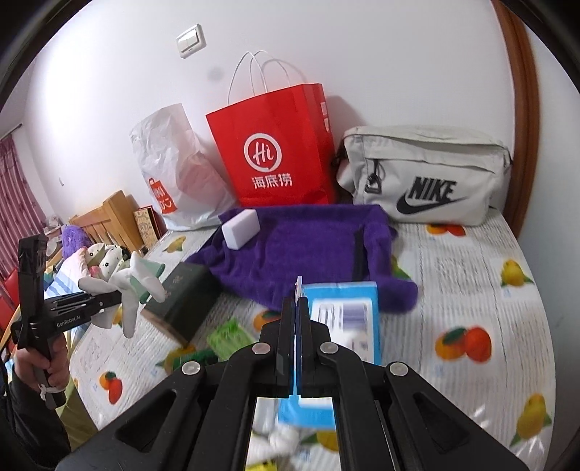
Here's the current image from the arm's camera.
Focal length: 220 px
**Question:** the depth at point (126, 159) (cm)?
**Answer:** 70.3 centimetres

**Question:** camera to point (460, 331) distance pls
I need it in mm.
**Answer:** 209 millimetres

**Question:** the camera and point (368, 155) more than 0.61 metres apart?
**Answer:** no

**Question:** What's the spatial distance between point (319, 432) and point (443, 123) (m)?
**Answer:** 0.591 metres

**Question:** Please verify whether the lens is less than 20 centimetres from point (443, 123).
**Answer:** no

